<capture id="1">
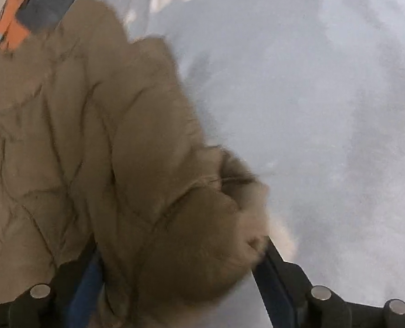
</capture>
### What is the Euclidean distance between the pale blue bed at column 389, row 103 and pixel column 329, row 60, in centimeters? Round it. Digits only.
5

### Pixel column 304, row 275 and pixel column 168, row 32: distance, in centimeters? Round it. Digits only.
29

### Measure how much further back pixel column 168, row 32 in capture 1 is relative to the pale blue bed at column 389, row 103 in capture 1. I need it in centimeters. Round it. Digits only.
14

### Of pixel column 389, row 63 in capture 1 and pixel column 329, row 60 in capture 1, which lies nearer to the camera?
pixel column 389, row 63 in capture 1

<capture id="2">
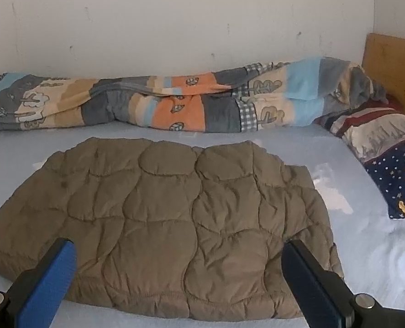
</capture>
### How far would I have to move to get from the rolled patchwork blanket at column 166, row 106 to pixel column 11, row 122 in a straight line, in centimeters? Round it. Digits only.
60

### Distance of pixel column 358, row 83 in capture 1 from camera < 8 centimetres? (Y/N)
N.

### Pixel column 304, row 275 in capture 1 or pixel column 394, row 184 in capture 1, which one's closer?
pixel column 304, row 275 in capture 1

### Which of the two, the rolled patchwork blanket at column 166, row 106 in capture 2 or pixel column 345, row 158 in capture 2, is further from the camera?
rolled patchwork blanket at column 166, row 106 in capture 2

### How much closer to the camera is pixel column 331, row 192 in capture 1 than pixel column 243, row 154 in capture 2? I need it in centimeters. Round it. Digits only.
30

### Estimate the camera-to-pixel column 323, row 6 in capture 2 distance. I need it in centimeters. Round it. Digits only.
116

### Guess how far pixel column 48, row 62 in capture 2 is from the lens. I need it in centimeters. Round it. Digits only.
128

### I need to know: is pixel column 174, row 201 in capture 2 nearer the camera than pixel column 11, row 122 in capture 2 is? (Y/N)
Y.

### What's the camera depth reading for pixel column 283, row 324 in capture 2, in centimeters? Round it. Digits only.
32

